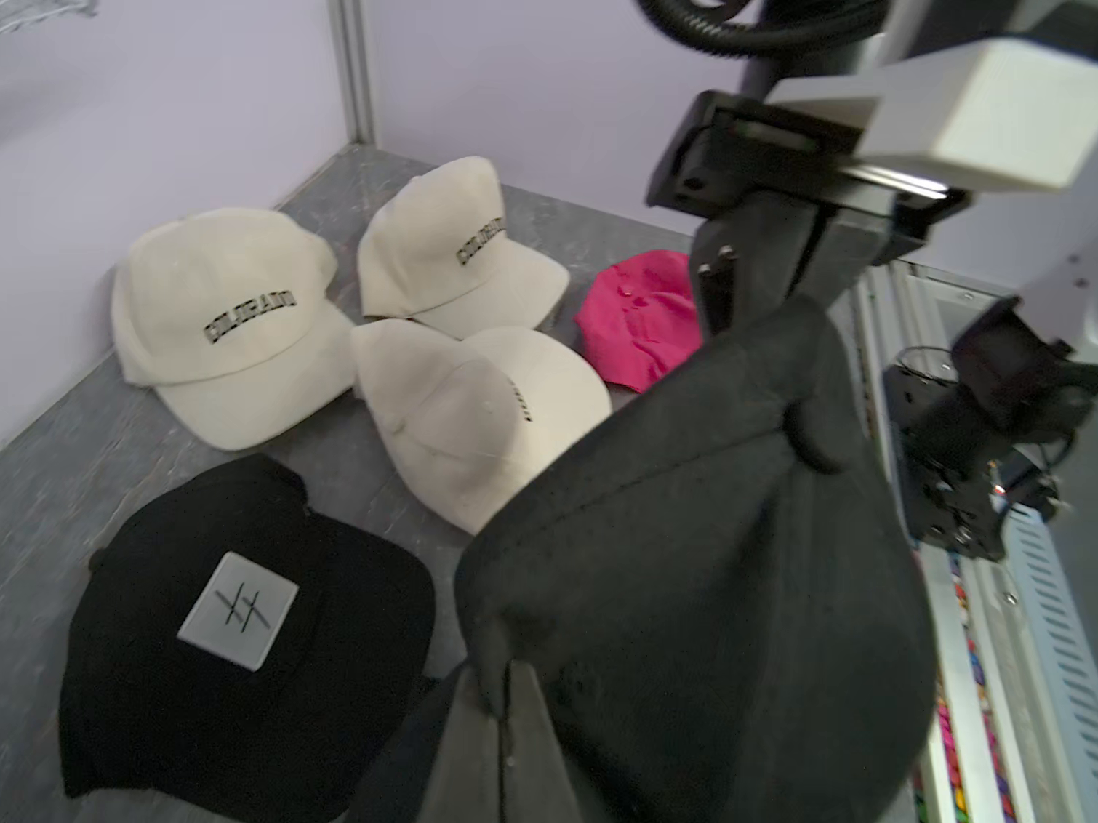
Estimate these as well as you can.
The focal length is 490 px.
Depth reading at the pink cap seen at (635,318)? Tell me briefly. Roughly 20.0 inches from the viewpoint.
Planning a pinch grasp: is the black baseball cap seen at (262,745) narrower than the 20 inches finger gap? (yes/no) Yes
